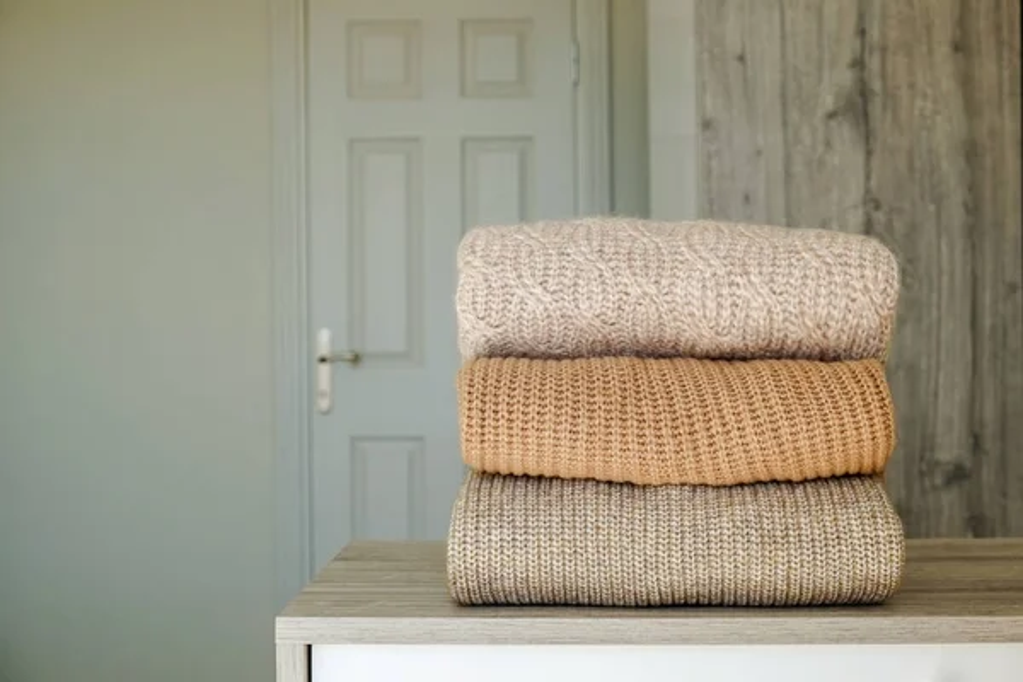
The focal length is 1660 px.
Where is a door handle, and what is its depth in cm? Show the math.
Location: (328, 370)
Edges: (323, 413), (329, 329)
Size in the image = √((329 - 323)² + (413 - 329)²) = 84 px
Physical size ≈ 20.2 cm
Depth = focal length × physical size / size in the image = 1660 × 20.2 / 84 = 399.2 cm
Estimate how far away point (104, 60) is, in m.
4.030
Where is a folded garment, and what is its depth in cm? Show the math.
Location: (672, 541)
Edges: (450, 541), (901, 544)
Size in the image = √((901 - 450)² + (544 - 541)²) = 451 px
Physical size ≈ 35.4 cm
Depth = focal length × physical size / size in the image = 1660 × 35.4 / 451 = 130.3 cm
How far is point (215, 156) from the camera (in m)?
4.007
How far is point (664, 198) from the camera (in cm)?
341.0
